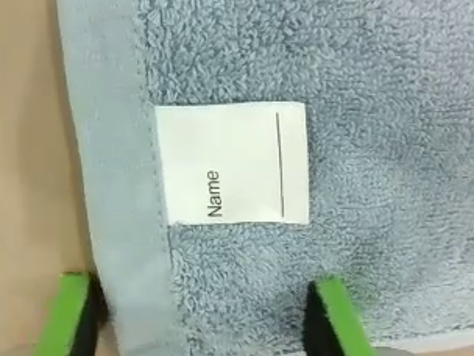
Along the camera's viewing axis, the white label at (233,158) is 0.13 m out.
The breadth of the white label at (233,158) is about 0.03 m.
